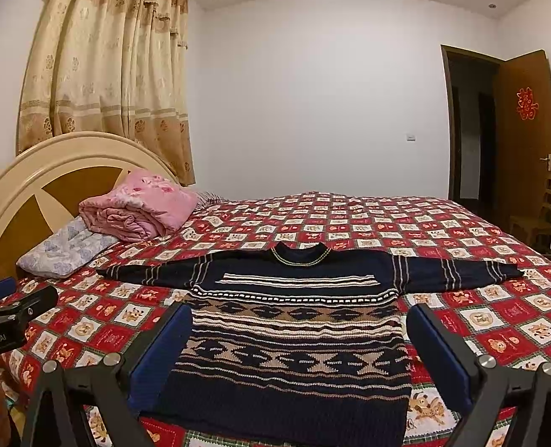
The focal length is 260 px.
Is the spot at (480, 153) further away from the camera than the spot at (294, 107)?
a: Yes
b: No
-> a
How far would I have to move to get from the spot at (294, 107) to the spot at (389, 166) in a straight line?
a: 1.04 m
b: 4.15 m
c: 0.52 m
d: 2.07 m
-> a
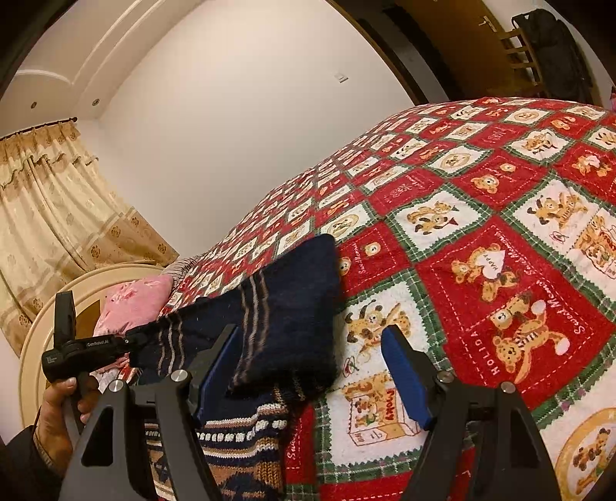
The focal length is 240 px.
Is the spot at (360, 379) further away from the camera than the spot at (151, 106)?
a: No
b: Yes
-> a
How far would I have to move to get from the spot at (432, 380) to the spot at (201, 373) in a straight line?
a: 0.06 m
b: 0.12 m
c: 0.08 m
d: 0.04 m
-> c
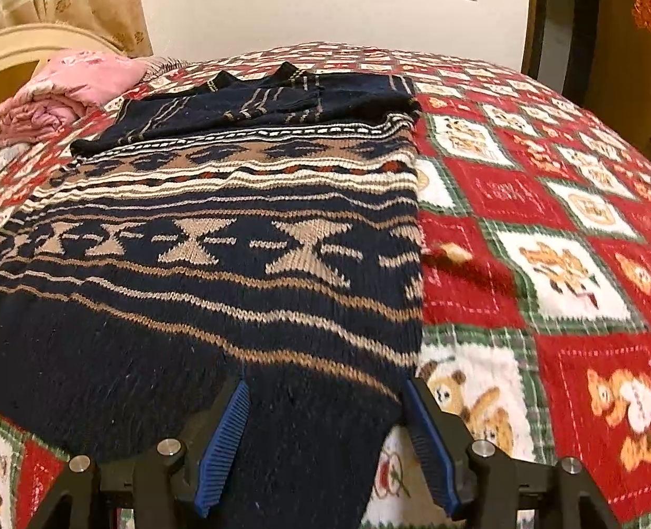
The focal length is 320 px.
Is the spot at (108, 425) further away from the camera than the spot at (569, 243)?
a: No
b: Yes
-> a
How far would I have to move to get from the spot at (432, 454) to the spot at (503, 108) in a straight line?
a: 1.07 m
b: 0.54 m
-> b
